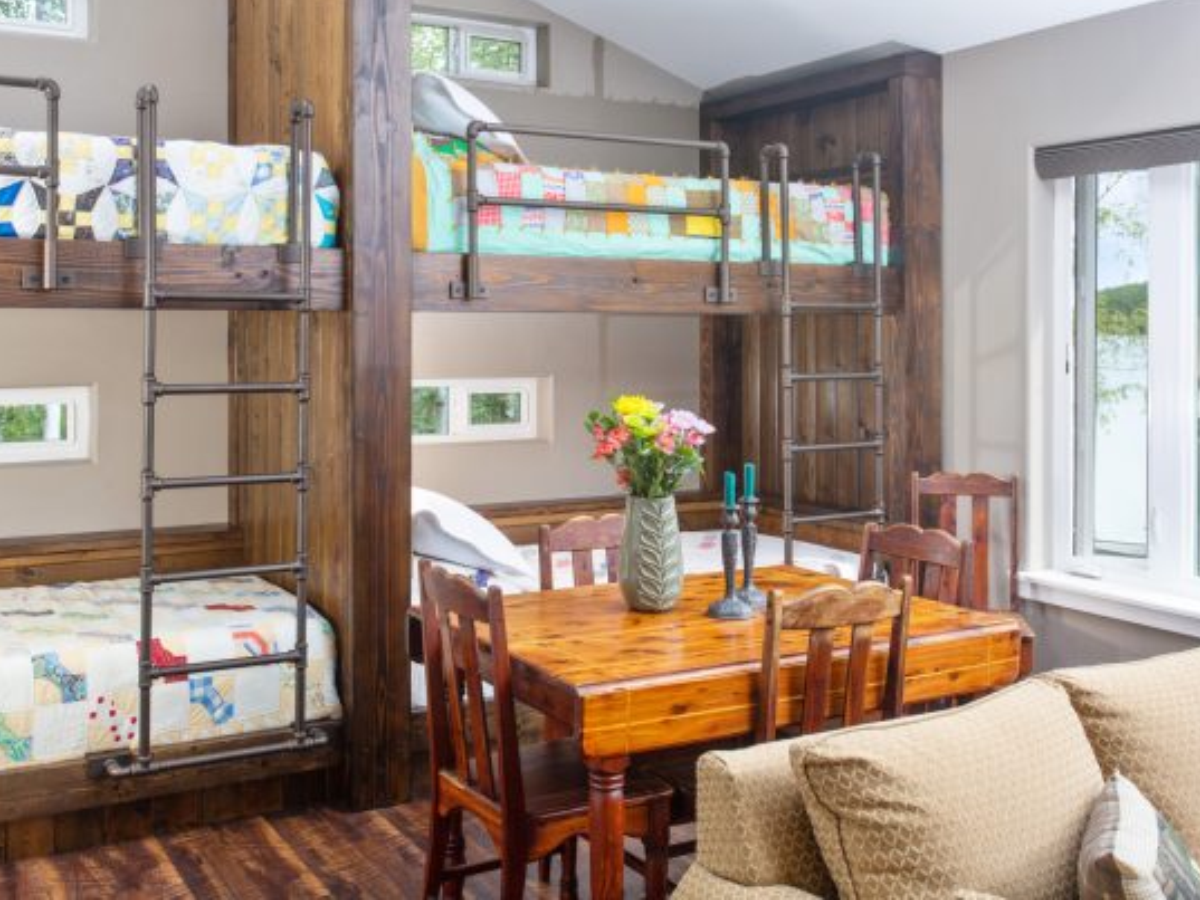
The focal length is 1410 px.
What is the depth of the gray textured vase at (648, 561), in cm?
336.1
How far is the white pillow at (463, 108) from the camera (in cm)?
428.9
